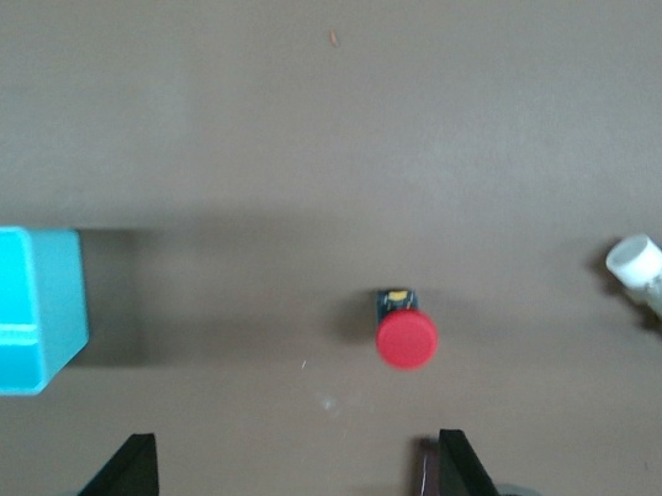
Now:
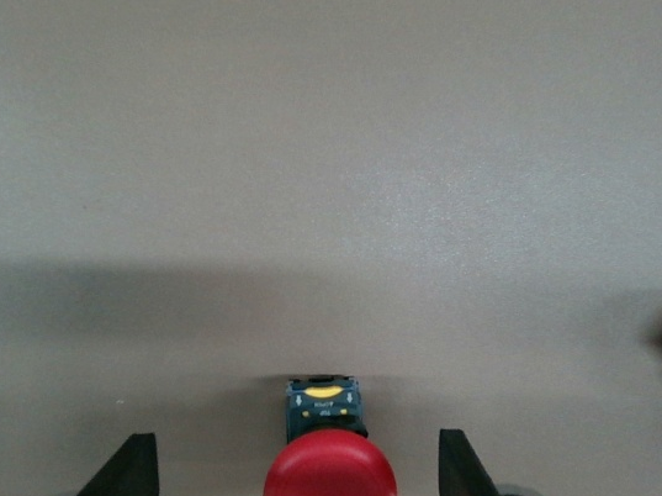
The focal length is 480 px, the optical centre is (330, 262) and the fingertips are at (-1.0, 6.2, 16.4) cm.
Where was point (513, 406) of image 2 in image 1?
[504, 306]
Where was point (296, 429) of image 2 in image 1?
[385, 313]
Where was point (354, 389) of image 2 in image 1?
[414, 294]
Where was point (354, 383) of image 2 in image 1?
[414, 291]
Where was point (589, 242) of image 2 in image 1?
[550, 201]
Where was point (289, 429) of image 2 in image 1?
[380, 315]
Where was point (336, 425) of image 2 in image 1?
[406, 309]
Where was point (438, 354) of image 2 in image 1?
[460, 276]
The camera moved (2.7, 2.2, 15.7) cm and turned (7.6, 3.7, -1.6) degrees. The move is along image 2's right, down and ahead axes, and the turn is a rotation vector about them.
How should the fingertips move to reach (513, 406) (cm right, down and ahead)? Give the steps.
In image 1: (504, 306)
Lens distortion: small
With the camera's turn undone = (504, 306) rotated by (-7.6, -3.7, 1.6) degrees = (471, 374)
Parallax in x = 471 − 513 = -42 px
Pixels from centre = 471 − 330 = 141 px
Depth = (focal length × move right − pixels from centre × move ahead) ÷ parallax = (480 × 2.7 − 141 × 15.7) ÷ (-42) = (1296 − 2213.7) ÷ (-42) = -917.7 ÷ (-42) = 21.9 cm
Right of the camera = (x − centre x) × depth ÷ focal length = (513 − 330) × 21.9 ÷ 480 = 8.3 cm
Down from the camera = (y − centre y) × depth ÷ focal length = (406 − 262) × 21.9 ÷ 480 = 6.6 cm
From the fingertips = (right, down, depth) − fingertips = (8.3, 6.6, 21.9) − (-1.0, 6.2, 16.4) = (9.3, 0.4, 5.5) cm
Is that point where the fingertips would close? no
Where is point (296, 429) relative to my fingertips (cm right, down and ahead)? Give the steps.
In image 1: (385, 313)
Lens distortion: small
With the camera's turn undone = (385, 313) rotated by (-7.6, -3.7, 1.6) degrees = (352, 379)
Parallax in x = 352 − 296 = 56 px
Pixels from centre = 352 − 330 = 22 px
Depth = (focal length × move right − pixels from centre × move ahead) ÷ parallax = (480 × 2.7 − 22 × 15.7) ÷ 56 = (1296 − 345.4) ÷ 56 = 950.6 ÷ 56 = 17.0 cm
Right of the camera = (x − centre x) × depth ÷ focal length = (296 − 330) × 17.0 ÷ 480 = -1.2 cm
Down from the camera = (y − centre y) × depth ÷ focal length = (429 − 262) × 17.0 ÷ 480 = 5.9 cm
From the fingertips = (right, down, depth) − fingertips = (-1.2, 5.9, 17.0) − (-1.0, 6.2, 16.4) = (-0.2, -0.3, 0.6) cm
Is that point where the fingertips would close? maybe
